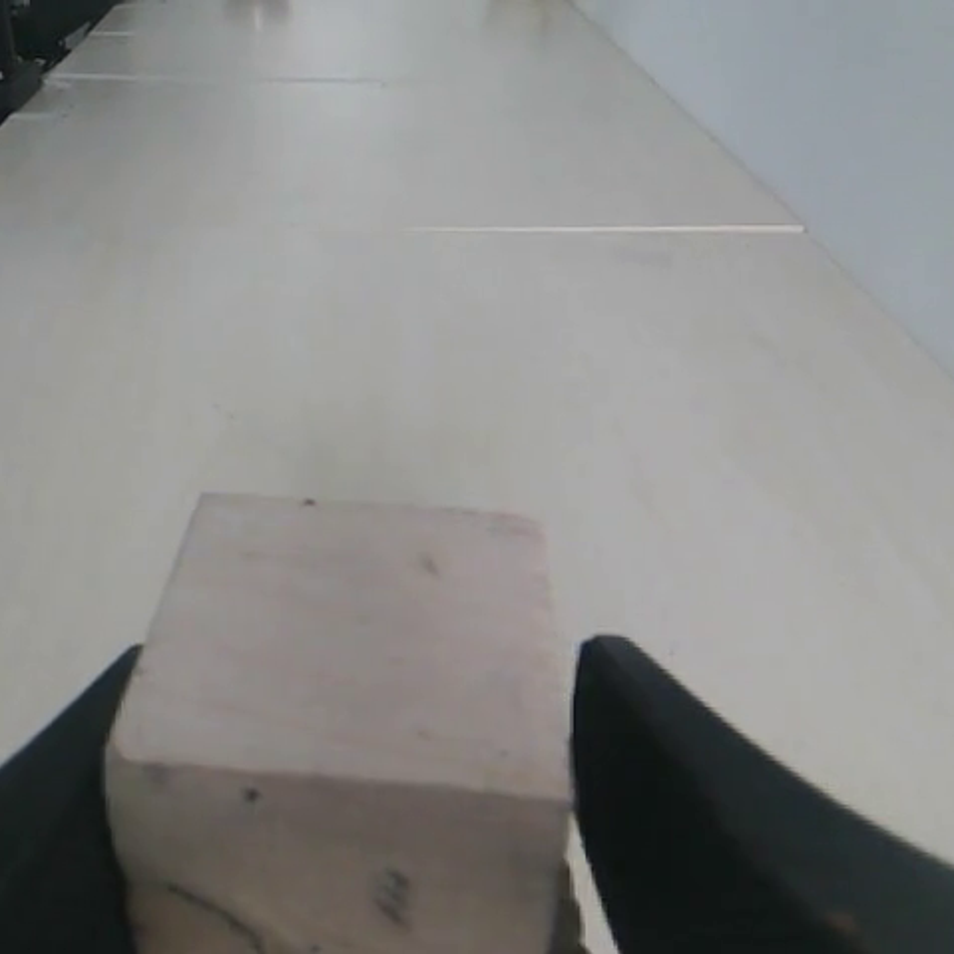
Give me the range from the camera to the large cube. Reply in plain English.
It's roughly 3.3 inches from the lens.

